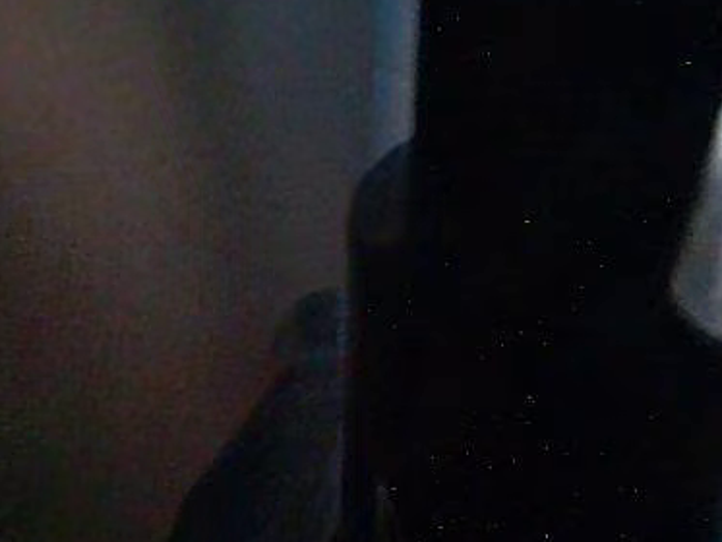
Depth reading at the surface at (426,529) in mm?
60 millimeters
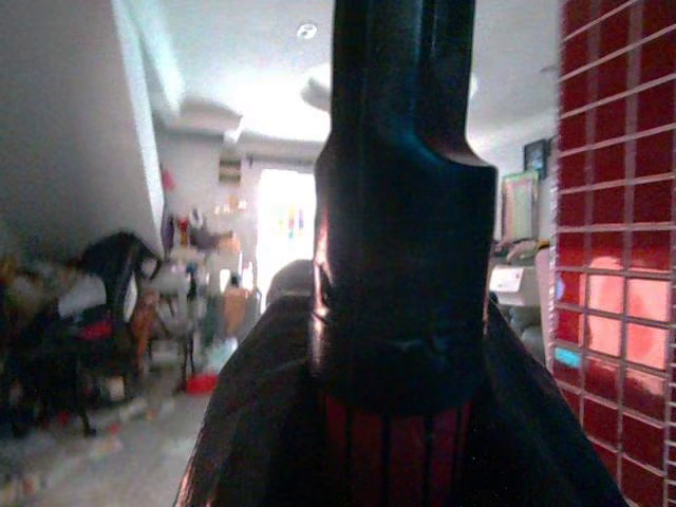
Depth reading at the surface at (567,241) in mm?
572 millimeters
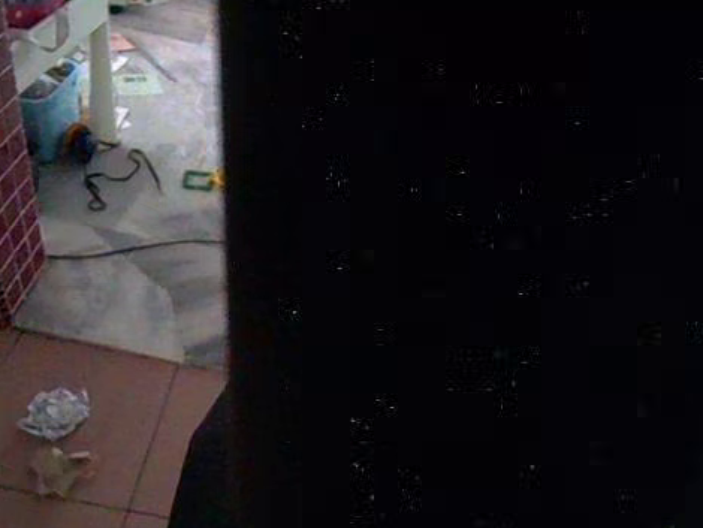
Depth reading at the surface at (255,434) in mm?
56 millimeters
